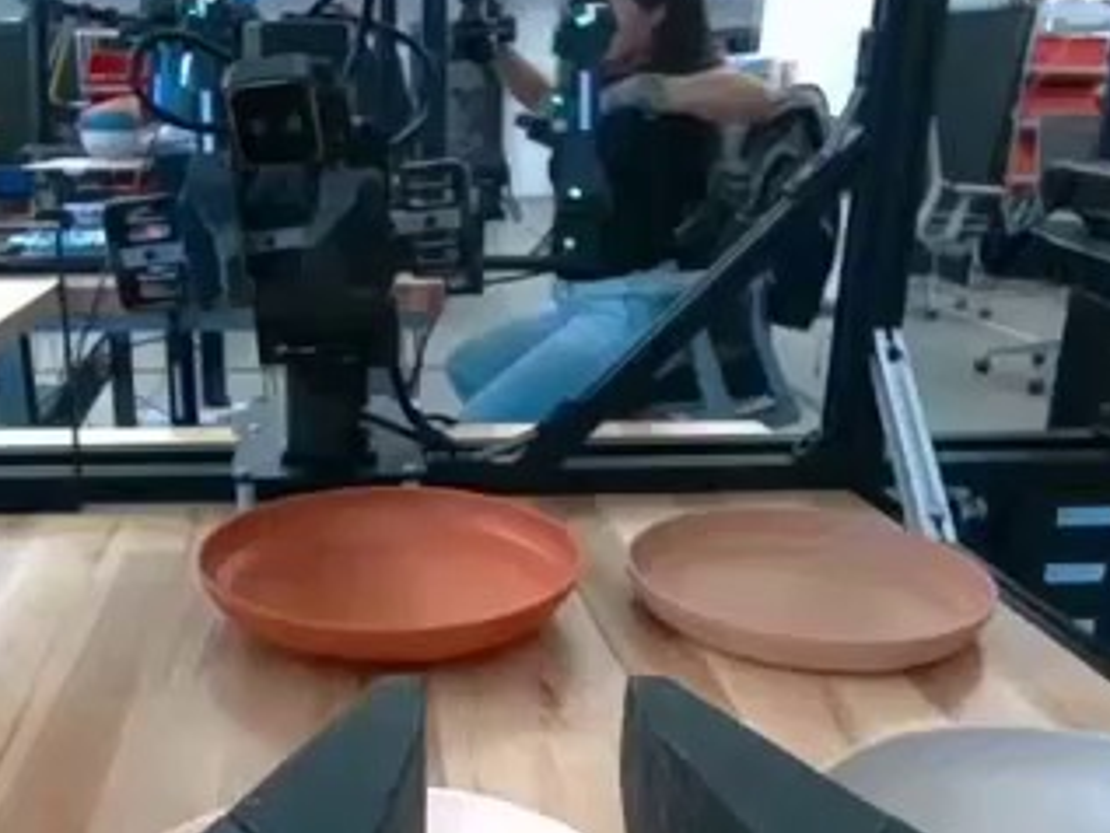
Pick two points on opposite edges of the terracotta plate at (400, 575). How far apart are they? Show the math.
Actual size ≈ 19.2 cm
Edge pixels: (204, 575), (576, 575)
Size in the image = 576 - 204 = 372 px
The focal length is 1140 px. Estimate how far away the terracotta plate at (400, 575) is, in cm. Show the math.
Depth = focal length · actual size / size in the image = 1140 · 19.2 / 372 = 58.8 cm
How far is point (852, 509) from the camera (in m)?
0.747
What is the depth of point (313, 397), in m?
0.736
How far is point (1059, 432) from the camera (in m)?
0.877
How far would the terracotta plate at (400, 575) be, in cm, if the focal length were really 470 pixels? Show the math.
Depth = focal length · actual size / size in the image = 470 · 19.2 / 372 = 24.3 cm
